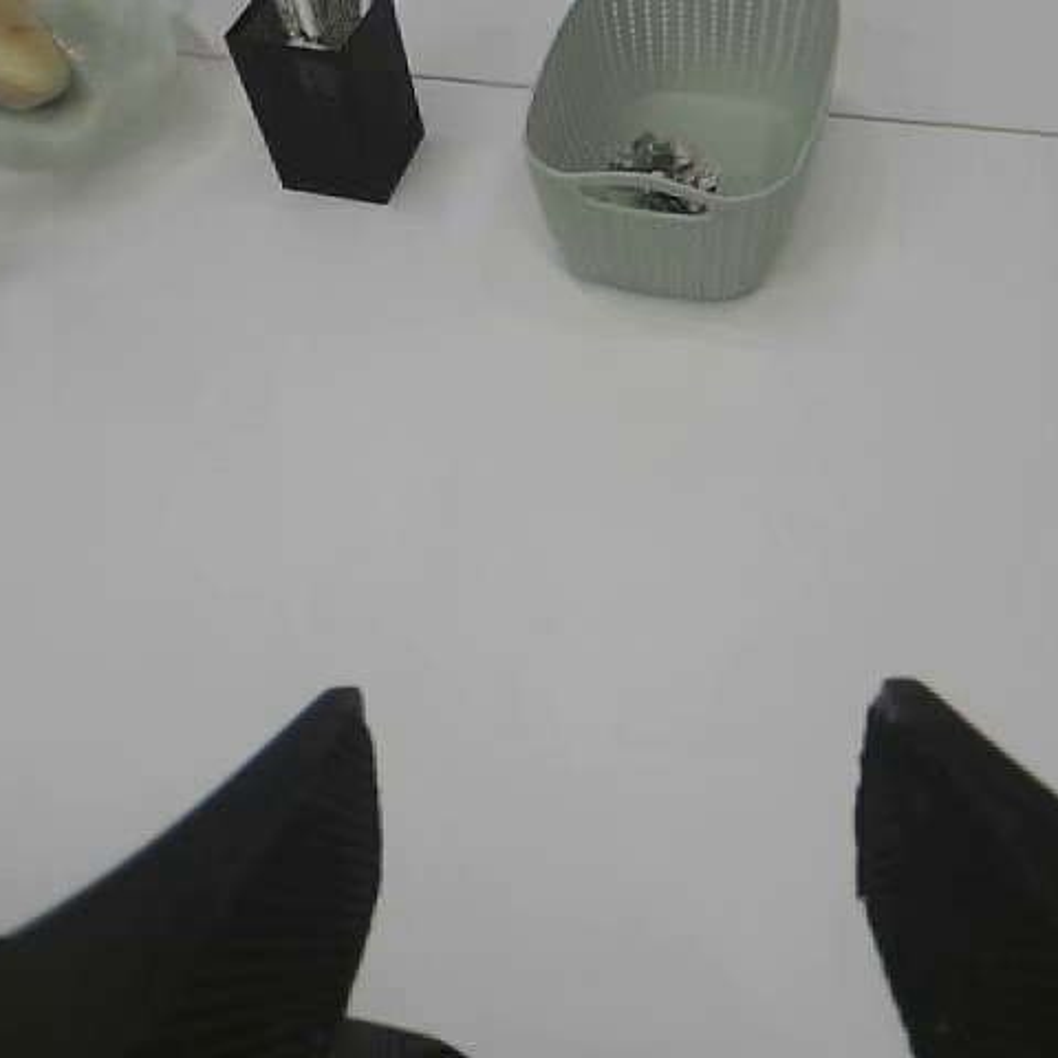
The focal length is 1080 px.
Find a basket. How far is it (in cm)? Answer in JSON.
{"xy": [717, 76], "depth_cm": 68.9}
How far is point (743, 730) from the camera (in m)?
0.486
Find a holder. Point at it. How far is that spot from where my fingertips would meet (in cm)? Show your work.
Where the fingertips would meet: at (611, 715), depth ≈ 12.1 cm
Holder: at (331, 89), depth ≈ 61.2 cm
Ahead = object depth - fingertip depth = 61.2 - 12.1 = 49.1 cm
Right of the fingertips ≈ -16.2 cm
Down from the fingertips ≈ -25.0 cm
Distance = sqrt(ahead^2 + right^2 + down^2) = sqrt(49.1^2 + (-16.2)^2 + (-25.0)^2) = 57.4 cm
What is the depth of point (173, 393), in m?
0.604
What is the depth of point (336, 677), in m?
0.509
